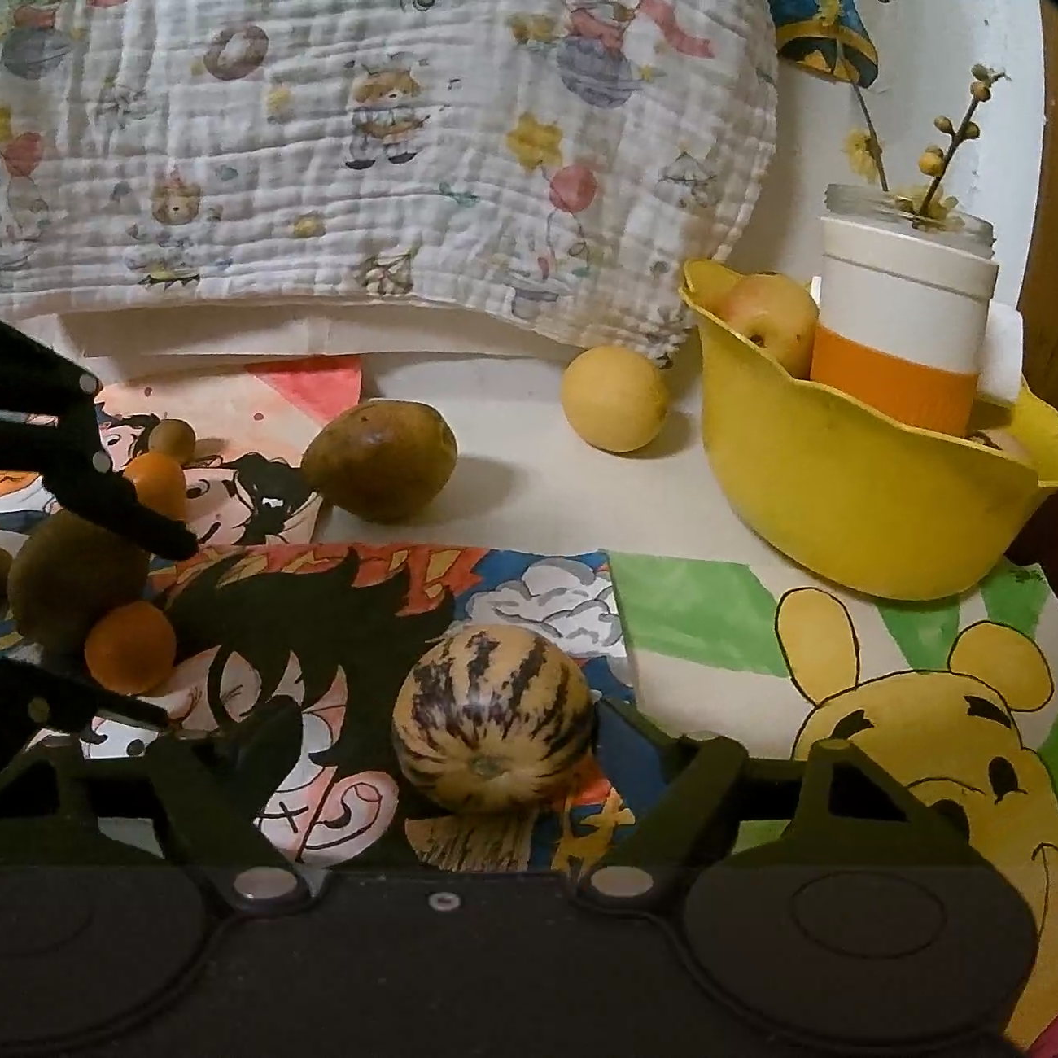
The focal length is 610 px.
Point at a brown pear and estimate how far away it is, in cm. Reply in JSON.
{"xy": [380, 461], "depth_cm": 24.3}
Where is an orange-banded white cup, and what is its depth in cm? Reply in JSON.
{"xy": [903, 343], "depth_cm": 17.0}
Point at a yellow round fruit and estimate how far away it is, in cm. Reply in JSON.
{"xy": [612, 400], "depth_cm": 29.3}
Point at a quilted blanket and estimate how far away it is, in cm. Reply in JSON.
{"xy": [357, 147], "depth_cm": 25.4}
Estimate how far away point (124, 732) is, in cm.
18.3
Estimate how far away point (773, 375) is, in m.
0.181
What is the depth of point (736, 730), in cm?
18.2
